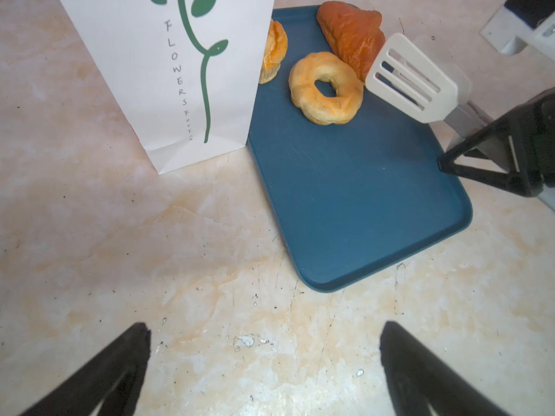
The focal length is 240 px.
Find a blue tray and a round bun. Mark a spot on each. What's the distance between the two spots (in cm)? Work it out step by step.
Blue tray: pixel (364, 200), depth ≈ 30.9 cm
Round bun: pixel (322, 67), depth ≈ 32.5 cm
Offset in the image plane ≈ 17.6 cm
Depth offset = 32.5 - 30.9 = 1.6 cm
Straight-line distance = √(offset in the image plane² + depth offset²) = √(17.6² + 1.6²) = 17.7 cm
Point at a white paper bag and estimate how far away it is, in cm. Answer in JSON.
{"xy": [175, 46], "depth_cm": 14.7}
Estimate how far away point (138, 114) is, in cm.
18.1
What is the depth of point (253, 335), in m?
0.25
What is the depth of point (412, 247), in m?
0.30
